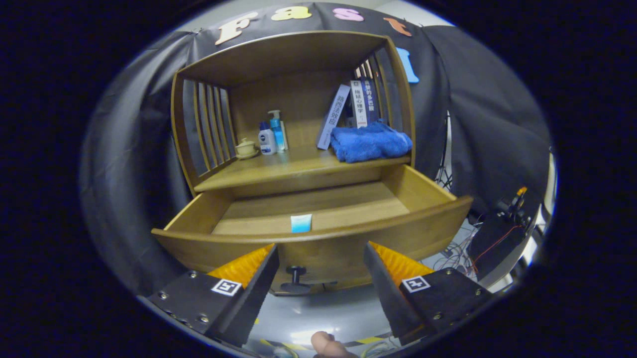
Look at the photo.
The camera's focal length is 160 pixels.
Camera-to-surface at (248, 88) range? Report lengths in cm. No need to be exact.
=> 51 cm.
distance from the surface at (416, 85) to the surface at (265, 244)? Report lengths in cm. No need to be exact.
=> 100 cm.
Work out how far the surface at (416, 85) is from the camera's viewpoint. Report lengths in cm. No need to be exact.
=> 60 cm.
